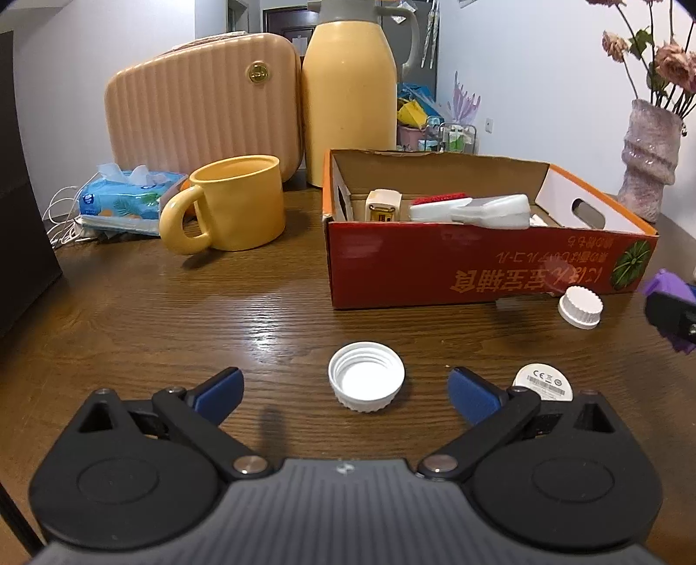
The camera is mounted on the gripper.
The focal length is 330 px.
For this photo, is the glossy wooden table at <270, 330> or the yellow mug at <237, 204> closer to the camera? -> glossy wooden table
Looking at this photo, what's the depth of the spot at pixel <593, 234> in centimetres? -> 20.1
For this photo, is the spot at pixel <587, 274> or the spot at pixel <102, 132> closer to the camera? -> spot at pixel <587, 274>
What's the spatial distance between the glossy wooden table at <270, 330> and the yellow mug at <237, 204> in centimetres? -> 13.5
What's the camera depth reading for the spot at pixel <334, 454> in centimetres? -> 14.9
Which is further into the scene, the spot at pixel <357, 247> or the spot at pixel <298, 14>? -> spot at pixel <298, 14>
